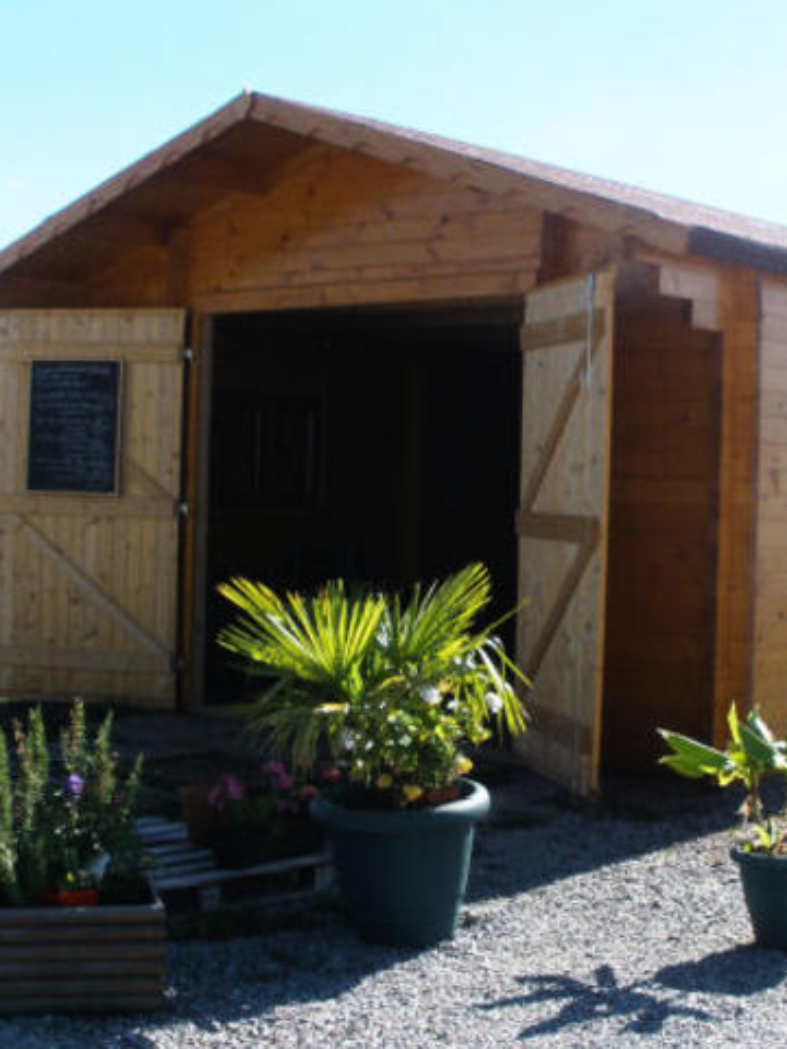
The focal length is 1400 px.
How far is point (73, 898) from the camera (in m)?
4.154
